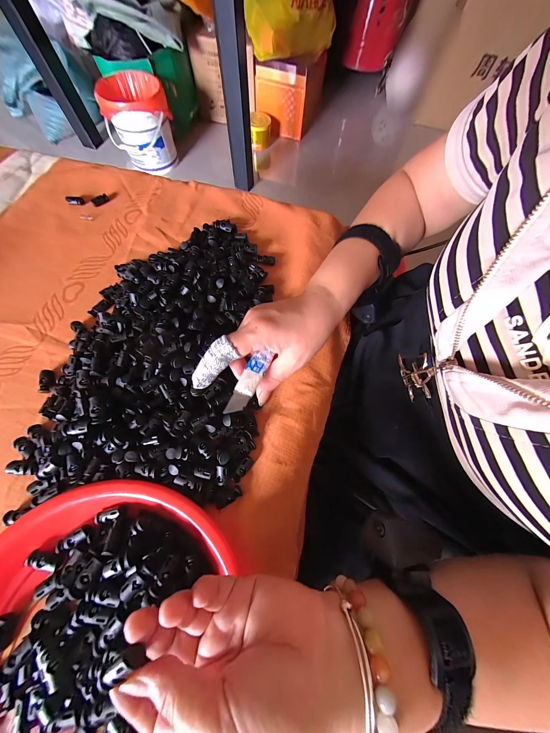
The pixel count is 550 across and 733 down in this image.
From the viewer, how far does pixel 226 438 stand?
0.25m

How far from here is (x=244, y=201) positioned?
15.87 inches

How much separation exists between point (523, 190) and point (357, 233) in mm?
138

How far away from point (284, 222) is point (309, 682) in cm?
47.7

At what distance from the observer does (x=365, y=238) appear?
24.5cm

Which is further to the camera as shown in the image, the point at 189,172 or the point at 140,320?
the point at 189,172

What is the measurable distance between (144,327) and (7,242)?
0.31 m

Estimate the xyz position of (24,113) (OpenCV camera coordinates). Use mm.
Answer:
(-1323, -1335, 1229)

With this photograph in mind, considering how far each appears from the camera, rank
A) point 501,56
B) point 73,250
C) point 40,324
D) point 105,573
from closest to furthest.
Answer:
1. point 105,573
2. point 40,324
3. point 73,250
4. point 501,56

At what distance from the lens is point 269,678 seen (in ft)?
0.40

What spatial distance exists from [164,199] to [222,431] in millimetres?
406

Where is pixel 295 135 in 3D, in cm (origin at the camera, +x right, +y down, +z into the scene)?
(11.6, -129.9, 131.2)

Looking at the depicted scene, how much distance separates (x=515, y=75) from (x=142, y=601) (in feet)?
1.57

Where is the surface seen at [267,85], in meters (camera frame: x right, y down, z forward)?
(-0.037, -1.392, 1.157)

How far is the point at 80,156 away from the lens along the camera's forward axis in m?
1.23

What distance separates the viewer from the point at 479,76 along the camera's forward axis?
1207mm

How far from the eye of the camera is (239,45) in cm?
104.6

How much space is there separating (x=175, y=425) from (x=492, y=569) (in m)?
0.30

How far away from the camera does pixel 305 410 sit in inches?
10.78

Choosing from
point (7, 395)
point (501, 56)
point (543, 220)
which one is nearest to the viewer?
point (543, 220)

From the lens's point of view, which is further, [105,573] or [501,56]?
[501,56]

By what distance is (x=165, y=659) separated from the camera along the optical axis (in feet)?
0.45

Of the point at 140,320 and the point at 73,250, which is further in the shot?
the point at 73,250
